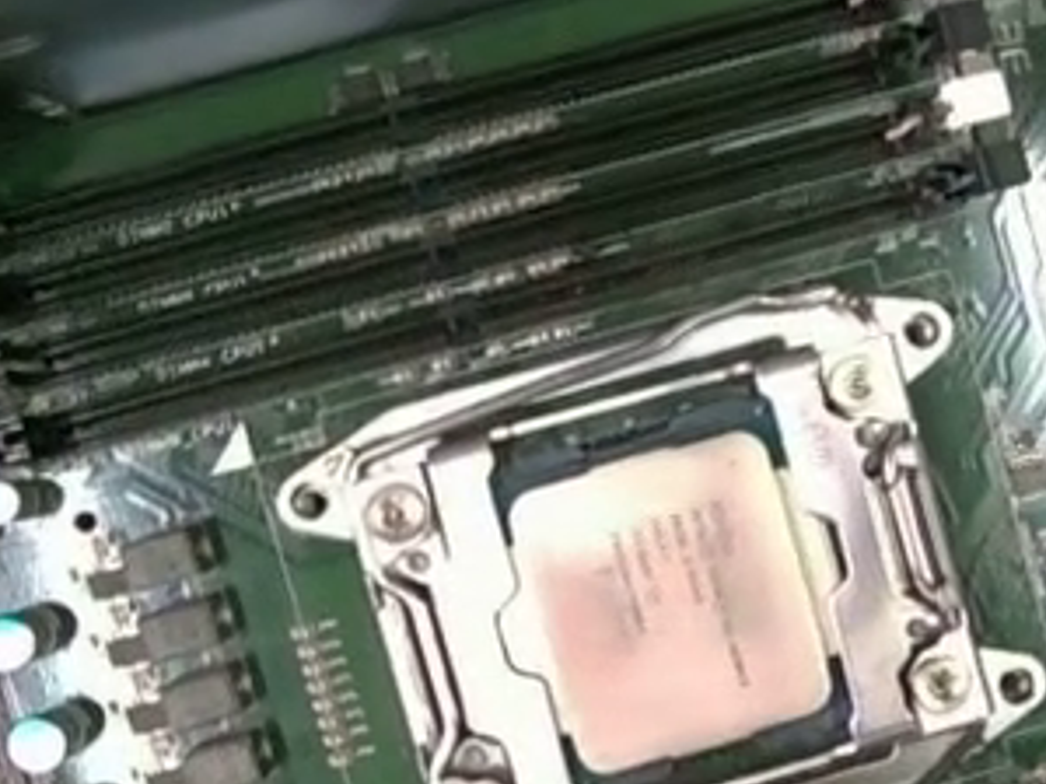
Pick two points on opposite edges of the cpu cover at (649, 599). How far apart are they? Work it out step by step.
Actual span ≈ 8.3 cm
Edges: (394, 675), (938, 515)
Span in the image = √((938 - 394)² + (675 - 515)²) = 567 px
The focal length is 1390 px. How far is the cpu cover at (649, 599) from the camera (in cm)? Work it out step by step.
Distance from the camera = focal length × actual span / span in the image = 1390 × 8.3 / 567 = 20.3 cm
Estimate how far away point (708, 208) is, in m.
0.206
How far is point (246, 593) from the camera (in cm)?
20.3
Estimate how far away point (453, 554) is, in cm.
20.0
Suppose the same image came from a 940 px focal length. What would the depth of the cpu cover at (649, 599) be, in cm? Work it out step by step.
Distance from the camera = focal length × actual span / span in the image = 940 × 8.3 / 567 = 13.8 cm
